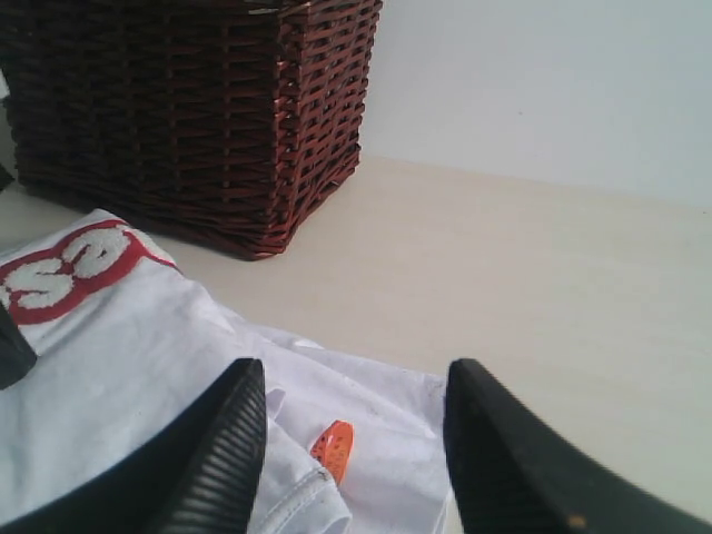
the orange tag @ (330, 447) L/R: left
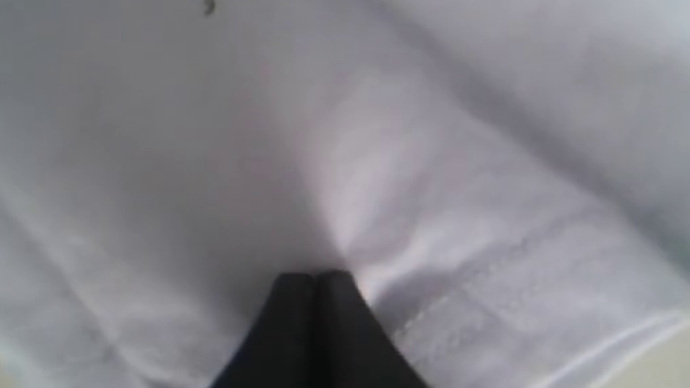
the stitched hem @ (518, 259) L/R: right
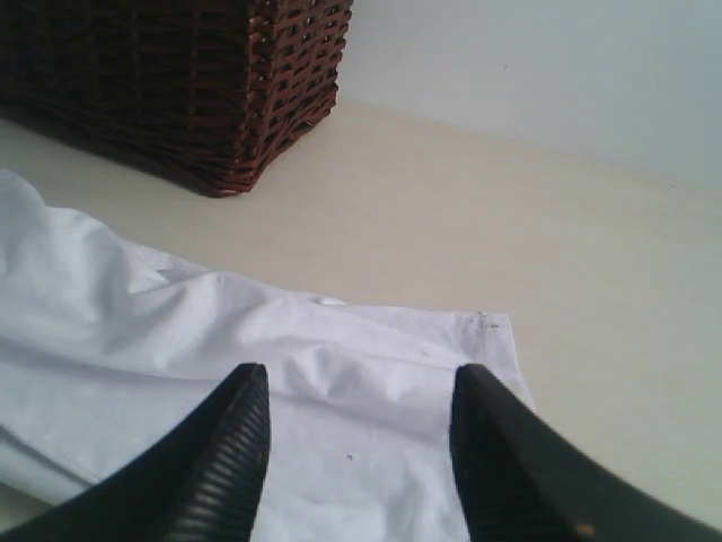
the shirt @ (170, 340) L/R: left
